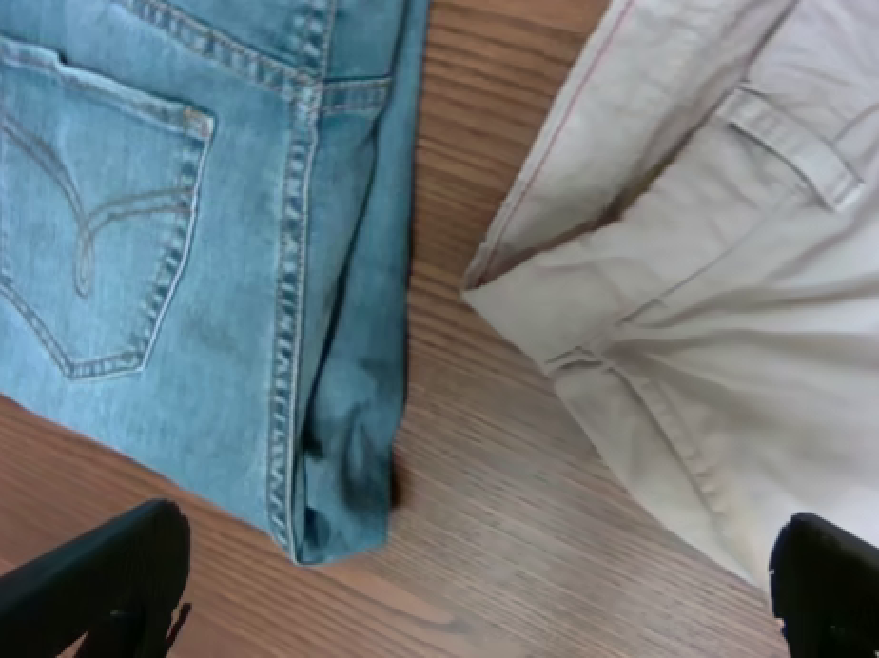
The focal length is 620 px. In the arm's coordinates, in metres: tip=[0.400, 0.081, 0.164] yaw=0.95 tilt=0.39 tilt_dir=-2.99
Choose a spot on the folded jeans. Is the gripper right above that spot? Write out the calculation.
Folded jeans: at (179, 221)
Where the gripper would land: (597, 329)
Gap right in the image: about -0.168 m
Gap up in the image: about 0.042 m
Image right, in the arm's axes = (cos(yaw), sin(yaw)) = (cos(0.95), sin(0.95)) = (0.582, 0.813)
Image up, in the arm's axes = (-sin(yaw), cos(yaw)) = (-0.813, 0.582)
Move = gap right * image right + gap up * image up = -0.168 * (0.582, 0.813) + 0.042 * (-0.813, 0.582) = (-0.132, -0.112) m
Target = tip + move = (0.400, 0.081) + (-0.132, -0.112) = (0.268, -0.031) m
Distance to move = sqrt((-0.132)^2 + (-0.112)^2) = 0.173 m
Lined up (within 0.02 m)? 0.173 >= 0.02, so no
